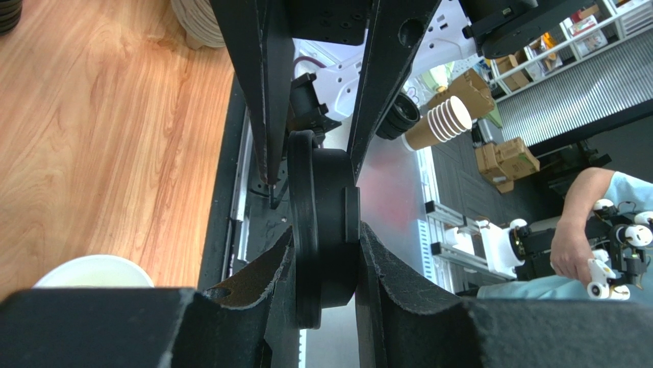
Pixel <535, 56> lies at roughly 3799 mm from the camera.
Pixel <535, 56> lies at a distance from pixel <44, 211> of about 4630 mm.
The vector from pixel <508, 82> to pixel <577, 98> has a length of 746 mm.
